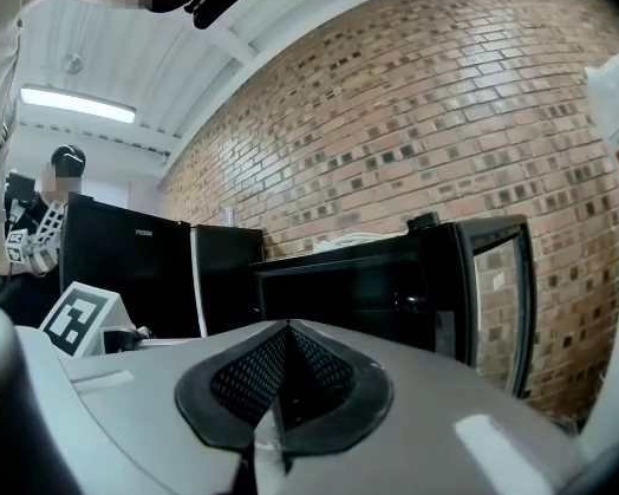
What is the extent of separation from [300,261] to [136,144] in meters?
3.013

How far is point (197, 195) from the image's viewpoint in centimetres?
129.7

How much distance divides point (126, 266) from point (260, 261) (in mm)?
564

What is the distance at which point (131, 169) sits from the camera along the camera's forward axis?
1.592 meters

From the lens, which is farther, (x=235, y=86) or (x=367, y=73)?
(x=235, y=86)

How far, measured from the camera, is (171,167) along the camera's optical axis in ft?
5.753

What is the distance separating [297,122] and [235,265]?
2.462 ft

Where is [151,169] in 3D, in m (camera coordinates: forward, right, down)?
(1.825, -2.234, -1.091)

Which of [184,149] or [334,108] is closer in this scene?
[334,108]

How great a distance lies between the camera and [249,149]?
94.7 cm

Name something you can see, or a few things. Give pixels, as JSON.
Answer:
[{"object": "fridge door", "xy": [493, 288]}]

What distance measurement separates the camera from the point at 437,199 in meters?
0.512

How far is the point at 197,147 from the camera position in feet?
4.425

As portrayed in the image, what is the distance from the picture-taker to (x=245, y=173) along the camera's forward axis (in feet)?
3.181

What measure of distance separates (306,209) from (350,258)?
0.527 meters

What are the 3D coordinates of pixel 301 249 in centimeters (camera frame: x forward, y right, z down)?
(77.3, -3.3, 1.1)

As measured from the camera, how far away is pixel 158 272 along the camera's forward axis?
1.313 feet

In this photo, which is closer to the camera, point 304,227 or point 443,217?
point 443,217
